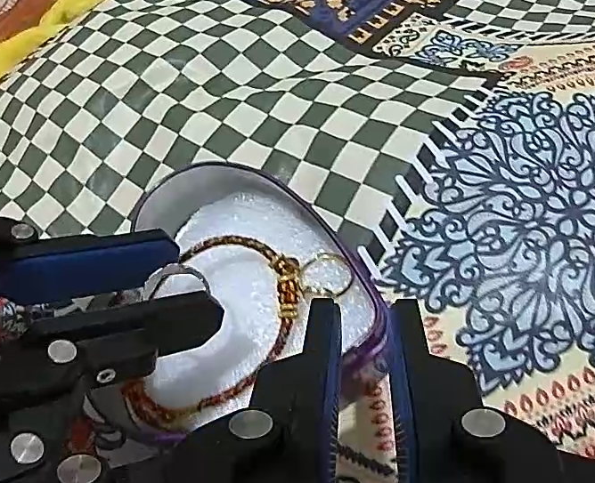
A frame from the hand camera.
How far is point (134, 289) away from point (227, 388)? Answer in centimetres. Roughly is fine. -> My estimate is 4 cm.
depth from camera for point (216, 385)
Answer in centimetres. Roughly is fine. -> 17 cm or so.
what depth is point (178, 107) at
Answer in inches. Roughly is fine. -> 10 in from the camera.
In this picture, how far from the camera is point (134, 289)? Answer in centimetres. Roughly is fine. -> Close to 17 cm.
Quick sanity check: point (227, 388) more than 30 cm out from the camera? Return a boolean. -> false
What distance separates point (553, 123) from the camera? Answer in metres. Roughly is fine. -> Maybe 0.20 m.
